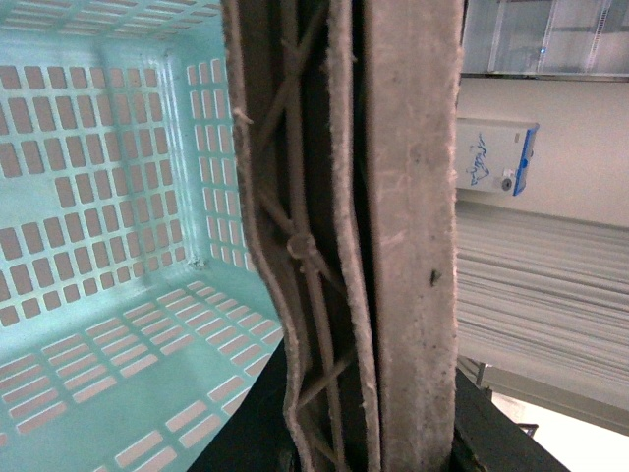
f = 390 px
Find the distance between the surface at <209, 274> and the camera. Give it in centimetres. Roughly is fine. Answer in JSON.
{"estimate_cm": 37}

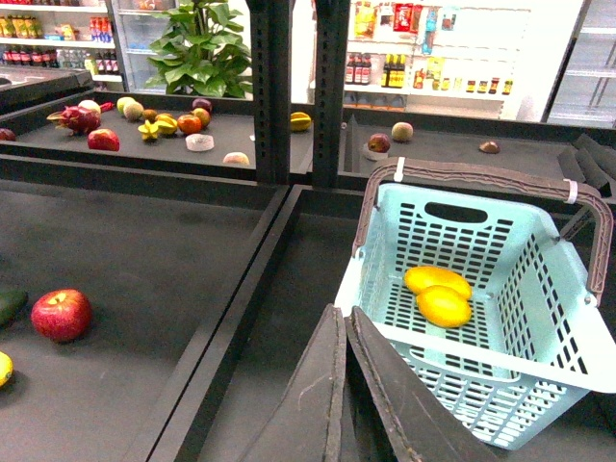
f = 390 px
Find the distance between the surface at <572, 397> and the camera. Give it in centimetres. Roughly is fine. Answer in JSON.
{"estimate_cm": 37}

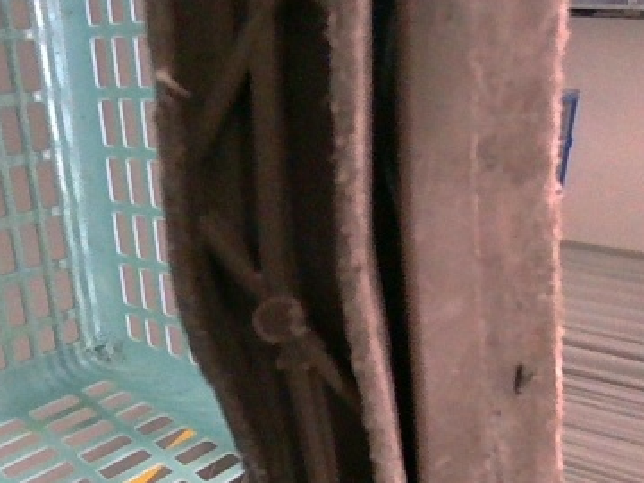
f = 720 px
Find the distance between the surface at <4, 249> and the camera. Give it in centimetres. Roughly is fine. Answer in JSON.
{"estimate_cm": 33}

